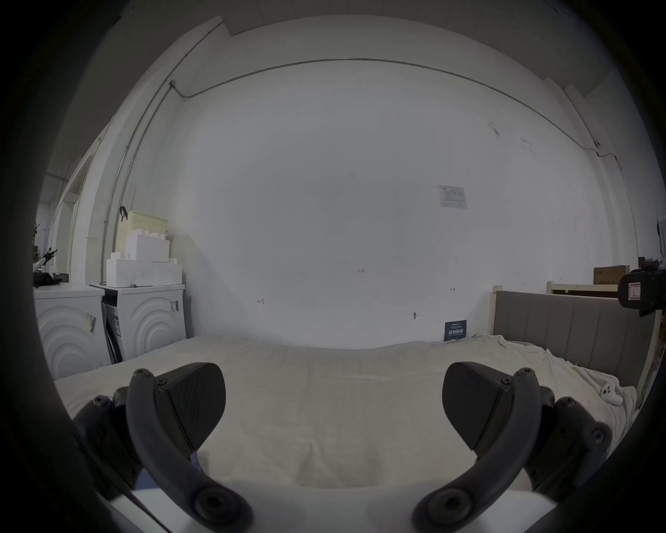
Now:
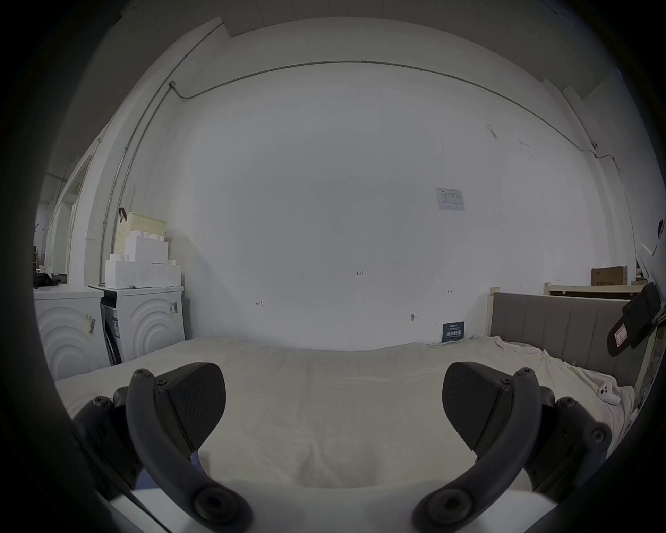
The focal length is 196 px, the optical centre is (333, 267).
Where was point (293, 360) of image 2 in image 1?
[294, 359]
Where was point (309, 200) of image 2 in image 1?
[310, 197]
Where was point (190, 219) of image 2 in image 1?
[191, 218]
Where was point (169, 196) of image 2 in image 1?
[170, 194]
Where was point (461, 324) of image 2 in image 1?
[463, 322]
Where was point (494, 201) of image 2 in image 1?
[497, 199]
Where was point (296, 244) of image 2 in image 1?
[297, 242]
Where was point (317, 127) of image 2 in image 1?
[318, 124]
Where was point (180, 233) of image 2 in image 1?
[181, 232]
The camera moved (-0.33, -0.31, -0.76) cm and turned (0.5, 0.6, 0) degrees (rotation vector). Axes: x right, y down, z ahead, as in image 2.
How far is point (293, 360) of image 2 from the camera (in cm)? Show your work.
In image 1: (294, 359)
Lens distortion: too large to triangulate
Estimated depth: about 90.8 cm
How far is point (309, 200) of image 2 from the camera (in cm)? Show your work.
In image 1: (310, 197)
Lens distortion: small
Corrected for the turn = (310, 197) rotated by (-0.5, -0.6, 0) degrees = (308, 199)
Shift in x = 308 - 309 = -1 px, too small to triangulate
Estimated depth: about 121.5 cm
